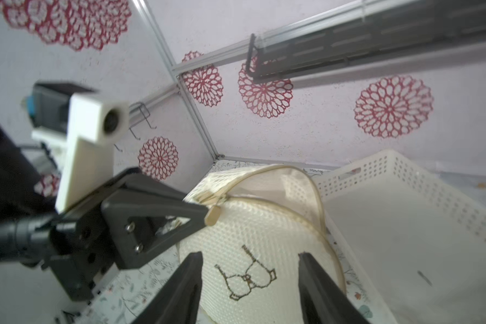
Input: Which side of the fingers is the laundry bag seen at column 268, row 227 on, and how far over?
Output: right by 15 mm
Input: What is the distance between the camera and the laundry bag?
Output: ~154 mm
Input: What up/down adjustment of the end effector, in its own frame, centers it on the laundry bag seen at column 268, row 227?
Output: down by 28 mm
